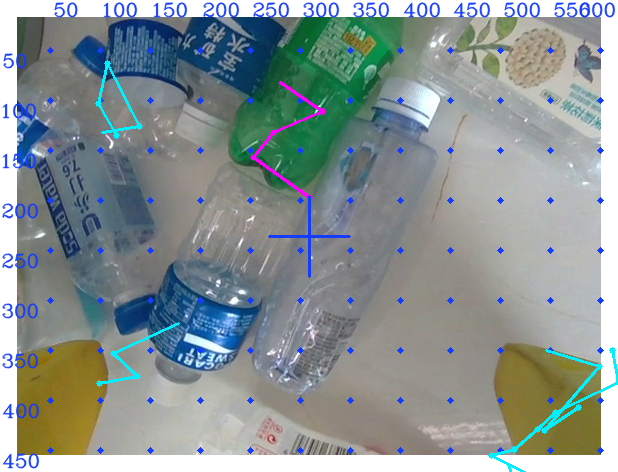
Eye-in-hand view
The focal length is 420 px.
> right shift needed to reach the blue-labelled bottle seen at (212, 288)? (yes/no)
No.
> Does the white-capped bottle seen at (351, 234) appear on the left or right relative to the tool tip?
right
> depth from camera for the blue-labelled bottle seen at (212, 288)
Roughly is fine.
That's 242 mm.
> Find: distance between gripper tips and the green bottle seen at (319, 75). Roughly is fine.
The gap is 164 mm.
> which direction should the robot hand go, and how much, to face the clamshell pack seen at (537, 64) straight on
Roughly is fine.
99 mm right and 50 mm up, then it's aligned.
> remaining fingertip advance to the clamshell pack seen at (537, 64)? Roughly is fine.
Around 116 mm forward.
